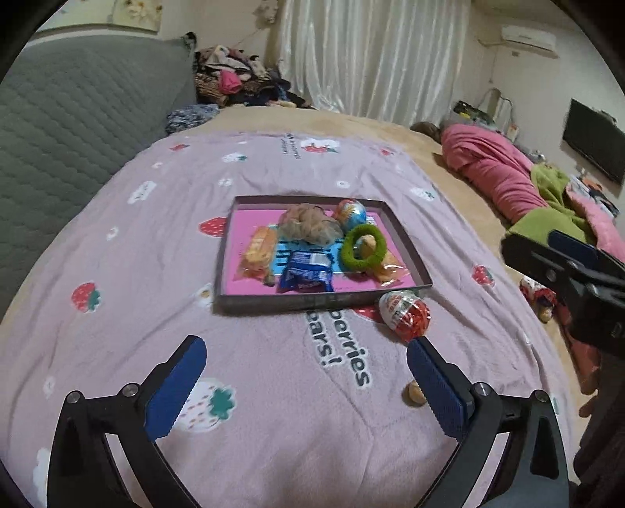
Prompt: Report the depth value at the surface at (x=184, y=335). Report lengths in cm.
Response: Maybe 25.9 cm.

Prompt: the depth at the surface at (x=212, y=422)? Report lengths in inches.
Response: 7.6 in from the camera.

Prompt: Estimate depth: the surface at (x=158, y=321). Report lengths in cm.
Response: Approximately 26.2 cm.

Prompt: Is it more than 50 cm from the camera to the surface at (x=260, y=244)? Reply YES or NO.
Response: NO

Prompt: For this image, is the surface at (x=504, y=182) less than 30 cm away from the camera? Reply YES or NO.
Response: NO

